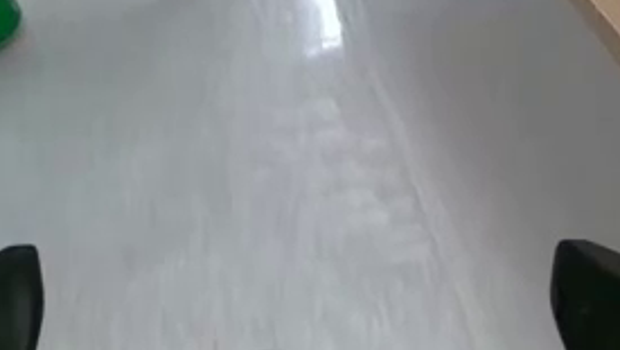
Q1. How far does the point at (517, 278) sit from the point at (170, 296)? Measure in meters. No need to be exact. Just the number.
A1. 0.18

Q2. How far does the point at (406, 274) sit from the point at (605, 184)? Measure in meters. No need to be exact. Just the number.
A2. 0.12

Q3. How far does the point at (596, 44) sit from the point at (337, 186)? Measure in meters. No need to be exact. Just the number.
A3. 0.19

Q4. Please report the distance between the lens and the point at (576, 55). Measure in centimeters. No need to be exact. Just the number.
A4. 47

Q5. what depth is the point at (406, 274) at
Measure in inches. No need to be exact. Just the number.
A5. 15

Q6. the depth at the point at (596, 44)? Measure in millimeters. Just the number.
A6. 474

